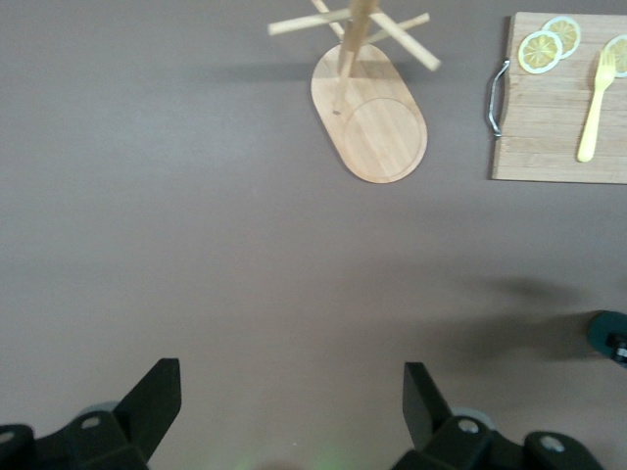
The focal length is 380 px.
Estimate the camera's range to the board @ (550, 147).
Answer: 22.7 in
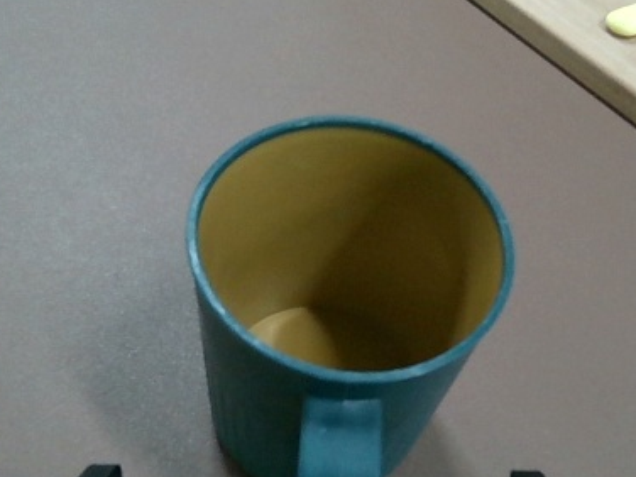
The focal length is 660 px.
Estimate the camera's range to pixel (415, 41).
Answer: 15.1 in
